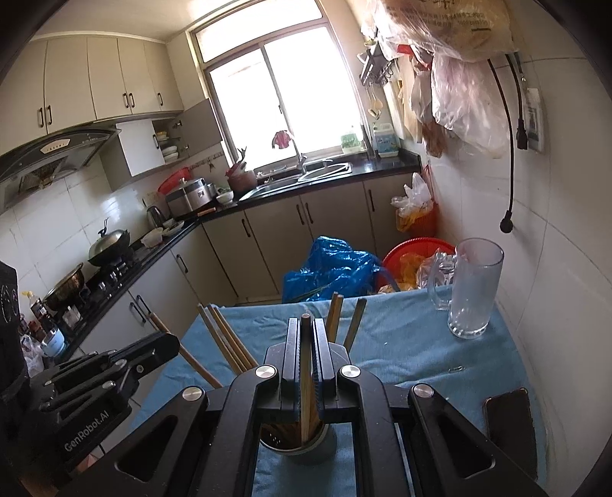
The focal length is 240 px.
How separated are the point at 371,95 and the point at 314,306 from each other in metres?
1.523

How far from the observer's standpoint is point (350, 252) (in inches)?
30.79

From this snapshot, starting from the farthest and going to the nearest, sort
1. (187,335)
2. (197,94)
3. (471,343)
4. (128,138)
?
(197,94), (128,138), (187,335), (471,343)

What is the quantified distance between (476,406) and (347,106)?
6.208ft

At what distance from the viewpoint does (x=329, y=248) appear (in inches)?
34.45

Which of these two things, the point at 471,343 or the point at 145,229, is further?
the point at 145,229

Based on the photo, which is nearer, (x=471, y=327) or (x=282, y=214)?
(x=471, y=327)

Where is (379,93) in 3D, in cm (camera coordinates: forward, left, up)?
(123.6, -53.6, 117.6)

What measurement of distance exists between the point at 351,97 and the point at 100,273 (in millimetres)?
2045

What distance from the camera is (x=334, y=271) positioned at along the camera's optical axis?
2.360 ft

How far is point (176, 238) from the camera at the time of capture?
127.5 centimetres

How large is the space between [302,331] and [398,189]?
1.257 metres

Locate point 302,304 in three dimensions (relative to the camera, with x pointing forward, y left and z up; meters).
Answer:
(0.522, -0.001, -0.089)

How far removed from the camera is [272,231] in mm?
1459

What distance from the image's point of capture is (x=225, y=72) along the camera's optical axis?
4.711 ft

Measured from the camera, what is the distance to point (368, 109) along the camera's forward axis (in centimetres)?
136.1

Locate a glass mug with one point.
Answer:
(474, 287)

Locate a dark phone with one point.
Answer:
(507, 417)

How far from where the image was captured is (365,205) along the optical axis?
1261 millimetres
